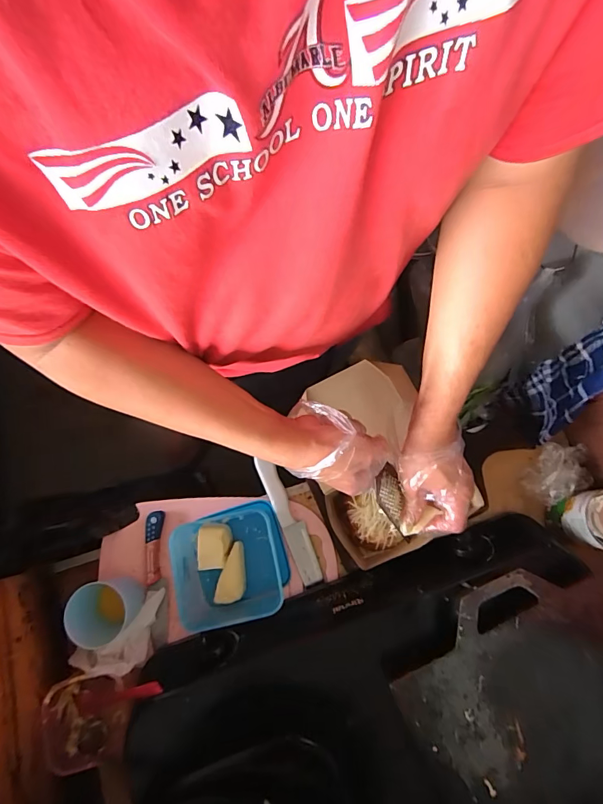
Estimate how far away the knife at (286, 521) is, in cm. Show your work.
Opposite edges: (266, 462), (316, 585)
Actual span parallel to the image plane ≈ 19.2 cm
Apparent span = √((316 - 266)² + (585 - 462)²) = 133 px
Focal length ≈ 420 px
Depth = focal length × actual span / apparent span = 420 × 19.2 / 133 = 60.6 cm
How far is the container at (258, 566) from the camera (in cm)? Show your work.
Opposite edges: (173, 581), (286, 552)
Actual span parallel to the image plane ≈ 15.6 cm
Apparent span = √((286 - 173)² + (581 - 552)²) = 117 px
Depth = focal length × actual span / apparent span = 420 × 15.6 / 117 = 56.0 cm
